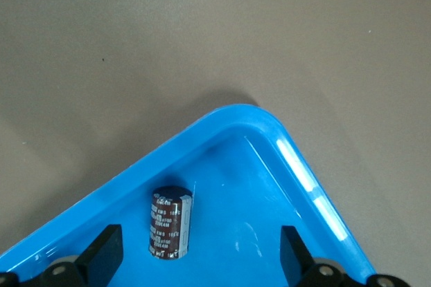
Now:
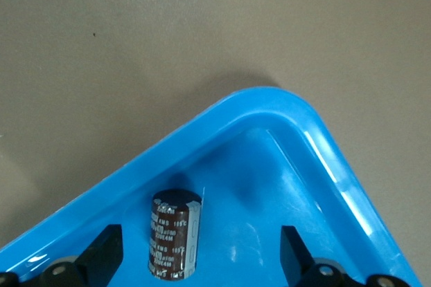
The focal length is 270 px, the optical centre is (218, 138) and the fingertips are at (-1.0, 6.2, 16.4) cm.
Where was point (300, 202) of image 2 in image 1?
[273, 196]
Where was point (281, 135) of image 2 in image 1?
[257, 142]
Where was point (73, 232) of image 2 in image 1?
[80, 227]
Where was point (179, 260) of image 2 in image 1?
[174, 242]
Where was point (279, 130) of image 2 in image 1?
[255, 137]
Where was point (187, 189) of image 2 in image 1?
[180, 186]
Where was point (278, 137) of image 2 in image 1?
[255, 143]
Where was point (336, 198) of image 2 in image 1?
[304, 198]
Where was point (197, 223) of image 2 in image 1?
[189, 213]
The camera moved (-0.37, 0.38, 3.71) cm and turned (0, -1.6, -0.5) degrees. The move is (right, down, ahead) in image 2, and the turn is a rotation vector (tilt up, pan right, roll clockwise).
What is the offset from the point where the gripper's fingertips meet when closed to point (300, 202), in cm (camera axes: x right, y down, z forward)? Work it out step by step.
In image 1: (273, 196)
Lens distortion: small
Without the rotation = (273, 196) rotated by (0, 1.6, 0.5) degrees = (280, 197)
Shift in x = 280 − 300 = -20 px
Pixels from centre = 280 − 218 = 62 px
Depth = (focal length × move right − pixels from centre × move ahead) / shift = (270 × (-0.37) − 62 × 3.71) / (-20) = (-99.9 − 230.02) / (-20) = -329.92 / (-20) = 16.5 cm
Right of the camera = (x − centre x) × depth / focal length = (300 − 218) × 16.5 / 270 = 5.0 cm
Down from the camera = (y − centre y) × depth / focal length = (202 − 138) × 16.5 / 270 = 3.9 cm
From the fingertips = (right, down, depth) − fingertips = (5.0, 3.9, 16.5) − (-1.0, 6.2, 16.4) = (6.0, -2.3, 0.1) cm
Between the fingers? no
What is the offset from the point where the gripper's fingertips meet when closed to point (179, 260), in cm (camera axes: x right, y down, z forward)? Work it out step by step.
In image 1: (174, 242)
Lens distortion: small
Without the rotation = (174, 242) rotated by (0, 1.6, 0.5) degrees = (181, 241)
Shift in y = 241 − 260 = -19 px
Pixels from centre = 241 − 138 = 103 px
Depth = (focal length × move down − pixels from centre × move ahead) / shift = (270 × 0.38 − 103 × 3.71) / (-19) = (102.6 − 382.13) / (-19) = -279.53 / (-19) = 14.7 cm
Right of the camera = (x − centre x) × depth / focal length = (179 − 218) × 14.7 / 270 = -2.1 cm
Down from the camera = (y − centre y) × depth / focal length = (260 − 138) × 14.7 / 270 = 6.6 cm
From the fingertips = (right, down, depth) − fingertips = (-2.1, 6.6, 14.7) − (-1.0, 6.2, 16.4) = (-1.1, 0.4, -1.7) cm
Between the fingers? yes
